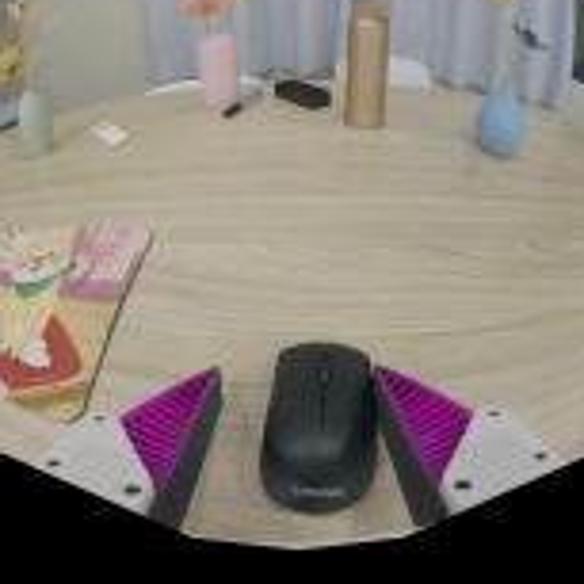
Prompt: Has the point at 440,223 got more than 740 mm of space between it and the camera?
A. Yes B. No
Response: B

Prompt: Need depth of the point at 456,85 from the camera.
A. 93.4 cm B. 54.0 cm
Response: A

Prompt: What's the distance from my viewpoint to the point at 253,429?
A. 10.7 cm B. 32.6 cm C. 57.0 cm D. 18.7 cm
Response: D

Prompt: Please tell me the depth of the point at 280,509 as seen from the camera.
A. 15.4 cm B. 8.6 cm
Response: A

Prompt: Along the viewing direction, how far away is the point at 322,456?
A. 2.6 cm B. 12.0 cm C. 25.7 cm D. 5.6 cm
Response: B

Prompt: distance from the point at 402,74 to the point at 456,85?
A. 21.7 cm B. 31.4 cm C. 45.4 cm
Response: A

